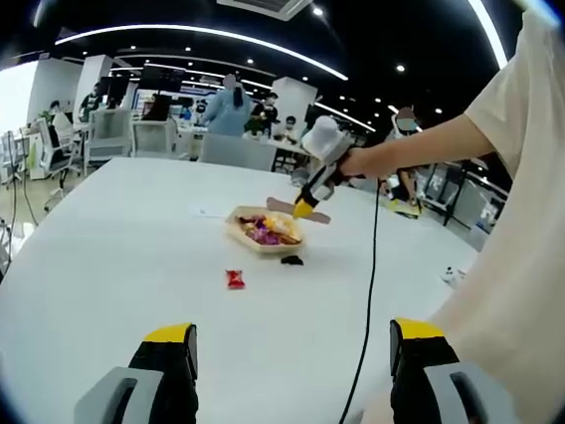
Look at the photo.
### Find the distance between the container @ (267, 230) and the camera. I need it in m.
0.503 metres.

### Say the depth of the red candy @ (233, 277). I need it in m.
Roughly 0.353 metres.

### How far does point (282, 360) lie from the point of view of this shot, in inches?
Close to 9.1 inches.

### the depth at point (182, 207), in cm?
54.7 centimetres or so.

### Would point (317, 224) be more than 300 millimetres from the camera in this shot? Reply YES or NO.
YES

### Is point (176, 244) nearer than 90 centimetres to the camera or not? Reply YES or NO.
YES

